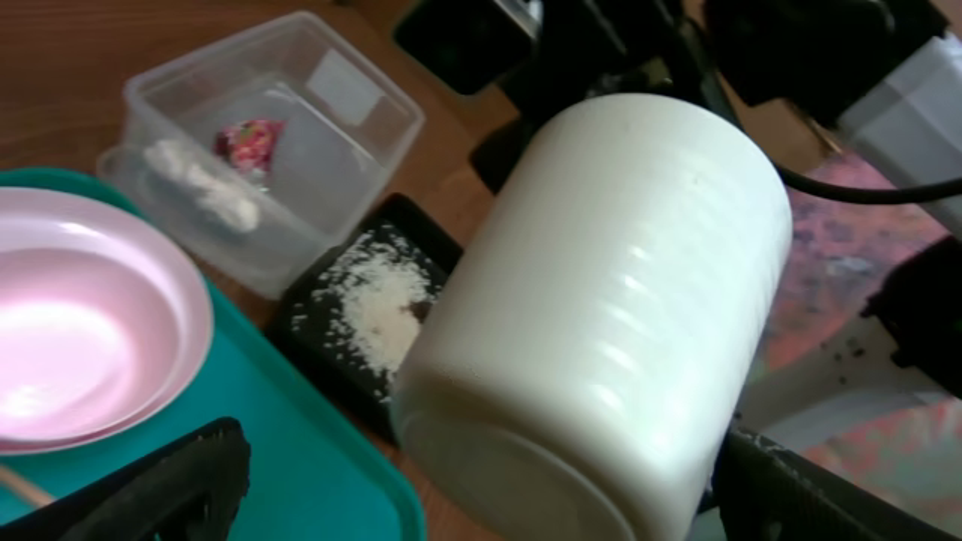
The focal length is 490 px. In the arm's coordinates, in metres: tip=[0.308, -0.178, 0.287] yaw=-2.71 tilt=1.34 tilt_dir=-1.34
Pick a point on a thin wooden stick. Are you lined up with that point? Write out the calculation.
Thin wooden stick: pixel (27, 495)
Going straight down, the gripper lands at: (477, 444)
Error right in the image ≈ -0.072 m
Error up in the image ≈ 0.059 m, after correcting for the viewing angle (in raw pixels, the point is below the landing spot)
Image right, in the arm's axes = (cos(yaw), sin(yaw)) = (cos(-2.71), sin(-2.71)) = (-0.908, -0.418)
Image up, in the arm's axes = (-sin(yaw), cos(yaw)) = (0.418, -0.908)
Move = error right * image right + error up * image up = -0.072 * (-0.908, -0.418) + 0.059 * (0.418, -0.908) = (0.090, -0.023) m
Goal = tip + move = (0.308, -0.178) + (0.090, -0.023) = (0.398, -0.201) m
Length of the move = sqrt(0.090^2 + (-0.023)^2) = 0.093 m
Lined up (within 0.02 m)? 0.093 >= 0.02, so no
